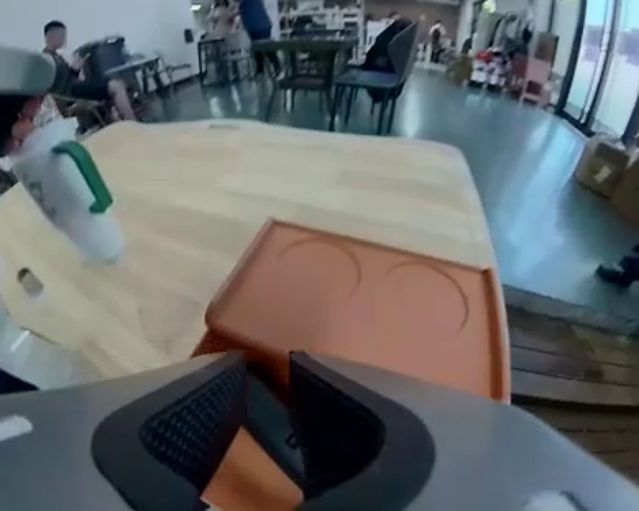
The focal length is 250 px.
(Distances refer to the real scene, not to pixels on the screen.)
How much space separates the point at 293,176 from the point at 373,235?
21.3cm

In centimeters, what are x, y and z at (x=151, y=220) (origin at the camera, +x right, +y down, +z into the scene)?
(-29.6, -5.9, 37.7)

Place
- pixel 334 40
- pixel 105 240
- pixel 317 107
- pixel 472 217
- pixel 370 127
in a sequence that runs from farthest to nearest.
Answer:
1. pixel 317 107
2. pixel 370 127
3. pixel 334 40
4. pixel 472 217
5. pixel 105 240

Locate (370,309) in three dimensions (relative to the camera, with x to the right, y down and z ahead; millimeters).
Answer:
(44, 46, 215)

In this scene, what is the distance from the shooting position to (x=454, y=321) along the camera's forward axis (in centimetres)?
20.8

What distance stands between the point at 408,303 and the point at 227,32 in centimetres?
398.4

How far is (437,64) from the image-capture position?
11.850ft

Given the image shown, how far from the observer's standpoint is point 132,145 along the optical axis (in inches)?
24.32

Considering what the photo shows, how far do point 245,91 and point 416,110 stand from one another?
208.6cm

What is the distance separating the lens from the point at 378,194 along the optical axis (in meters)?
0.444

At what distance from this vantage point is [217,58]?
2653 mm

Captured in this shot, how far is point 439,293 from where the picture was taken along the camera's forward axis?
226 millimetres

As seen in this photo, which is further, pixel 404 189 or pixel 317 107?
pixel 317 107

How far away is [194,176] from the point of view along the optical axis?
18.94 inches

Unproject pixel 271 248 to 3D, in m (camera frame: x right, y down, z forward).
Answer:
(-0.049, -0.007, 0.254)

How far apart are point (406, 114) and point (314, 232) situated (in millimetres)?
2381

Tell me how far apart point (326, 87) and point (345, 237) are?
157.5cm

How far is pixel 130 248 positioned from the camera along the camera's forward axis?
12.97 inches

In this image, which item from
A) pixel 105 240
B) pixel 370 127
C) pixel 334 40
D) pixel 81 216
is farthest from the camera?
pixel 370 127

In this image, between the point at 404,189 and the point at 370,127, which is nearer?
the point at 404,189

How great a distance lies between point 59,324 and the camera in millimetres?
226

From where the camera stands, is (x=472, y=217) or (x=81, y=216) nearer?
(x=81, y=216)

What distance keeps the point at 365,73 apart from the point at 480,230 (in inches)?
59.68
